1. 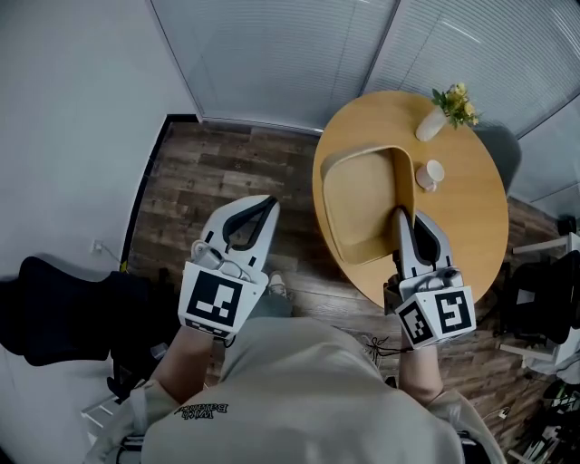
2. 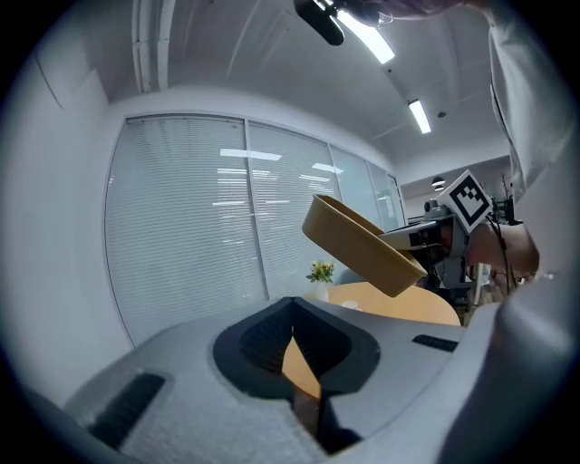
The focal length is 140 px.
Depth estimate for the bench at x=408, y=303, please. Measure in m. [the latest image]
Around 0.59 metres.
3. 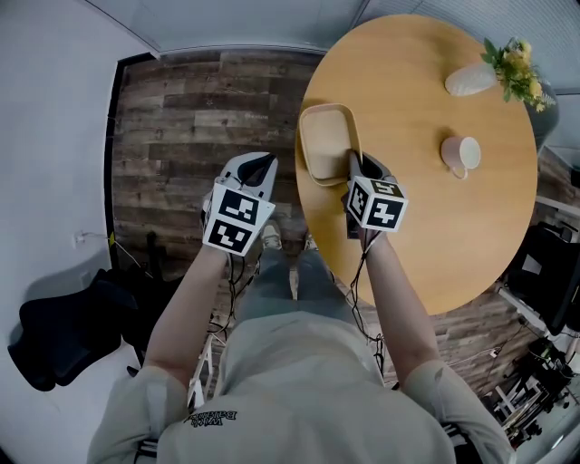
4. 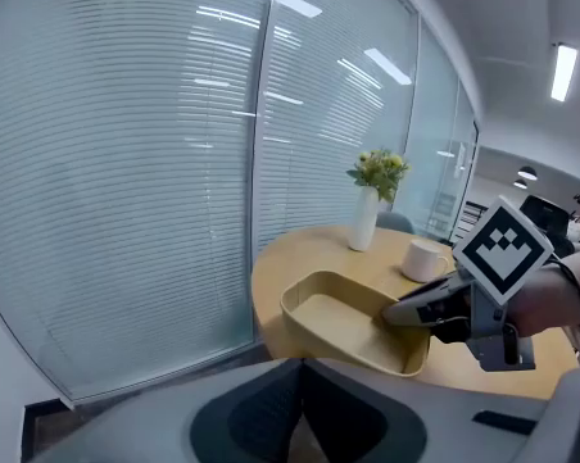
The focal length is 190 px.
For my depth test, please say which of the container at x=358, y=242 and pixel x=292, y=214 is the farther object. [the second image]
Pixel x=292, y=214 is deeper.
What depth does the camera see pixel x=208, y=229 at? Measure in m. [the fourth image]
About 0.71 metres from the camera.
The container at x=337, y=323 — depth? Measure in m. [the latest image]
Somewhere near 0.23 metres.
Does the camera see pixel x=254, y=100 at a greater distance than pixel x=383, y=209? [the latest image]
Nope
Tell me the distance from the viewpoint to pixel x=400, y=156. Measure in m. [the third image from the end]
It's about 3.24 metres away.
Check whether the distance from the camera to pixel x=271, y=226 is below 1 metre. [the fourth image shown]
Yep
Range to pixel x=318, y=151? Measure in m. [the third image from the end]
Maybe 1.54 metres.
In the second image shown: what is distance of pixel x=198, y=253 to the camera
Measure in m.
0.80 metres.
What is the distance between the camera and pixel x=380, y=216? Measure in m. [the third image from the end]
2.26 metres.
